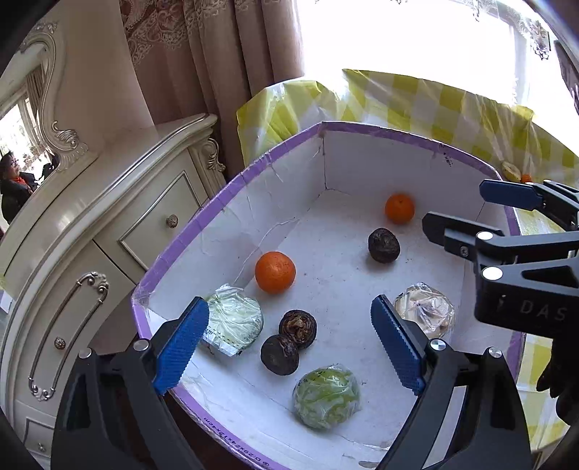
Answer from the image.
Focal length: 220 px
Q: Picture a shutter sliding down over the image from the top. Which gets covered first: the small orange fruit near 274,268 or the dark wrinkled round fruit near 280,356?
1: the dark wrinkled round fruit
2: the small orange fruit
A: 2
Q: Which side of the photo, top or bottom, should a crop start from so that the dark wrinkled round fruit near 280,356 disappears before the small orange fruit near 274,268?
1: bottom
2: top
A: 1
